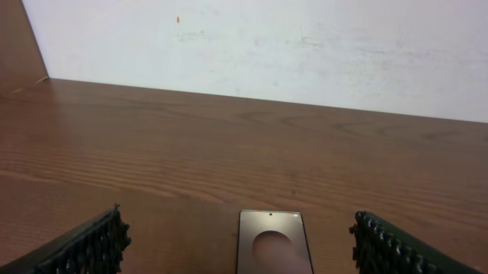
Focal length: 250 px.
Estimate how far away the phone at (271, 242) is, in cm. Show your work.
Real size ≈ 7.8 cm
Edges: (238, 242), (306, 242)
Size in pixels = 306 - 238 = 68 px
Distance from the camera = focal length * real size / size in pixels = 250 * 7.8 / 68 = 28.7 cm
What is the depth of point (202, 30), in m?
0.538
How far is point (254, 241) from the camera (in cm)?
27.5
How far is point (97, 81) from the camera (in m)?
0.615
